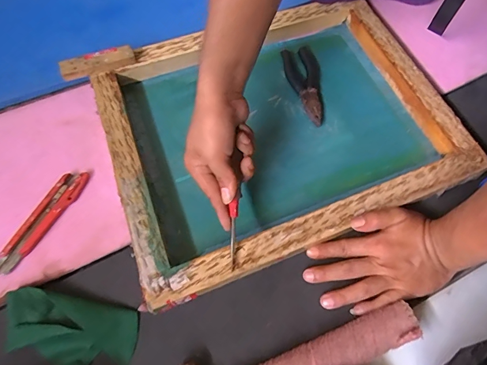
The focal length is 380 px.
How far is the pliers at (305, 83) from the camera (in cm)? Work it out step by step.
Edge pixels: (300, 47), (317, 126)
Real size parallel to the image plane ≈ 13.2 cm
Apparent size = √((317 − 300)² + (126 − 47)²) = 81 px
Depth = focal length × real size / apparent size = 380 × 13.2 / 81 = 61.9 cm
